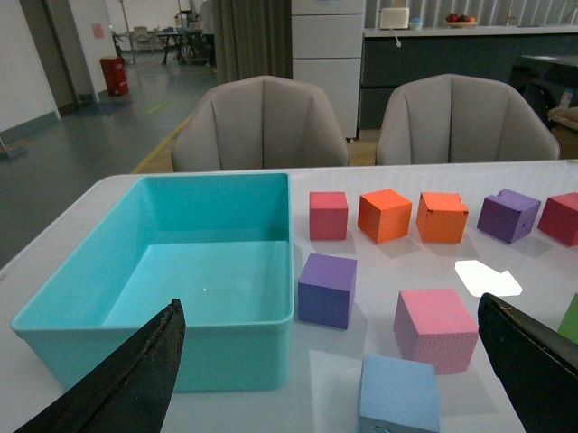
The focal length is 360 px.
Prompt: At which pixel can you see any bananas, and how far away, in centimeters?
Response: I can't spot any bananas.

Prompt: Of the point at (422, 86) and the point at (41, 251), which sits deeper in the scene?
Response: The point at (422, 86), I'd say.

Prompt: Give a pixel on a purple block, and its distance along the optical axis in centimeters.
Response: (325, 289), 39.1 centimeters

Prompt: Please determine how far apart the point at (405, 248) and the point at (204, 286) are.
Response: Somewhere around 30.9 centimeters.

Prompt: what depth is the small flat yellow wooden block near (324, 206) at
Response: I can't answer that: there isn't a small flat yellow wooden block in the photo.

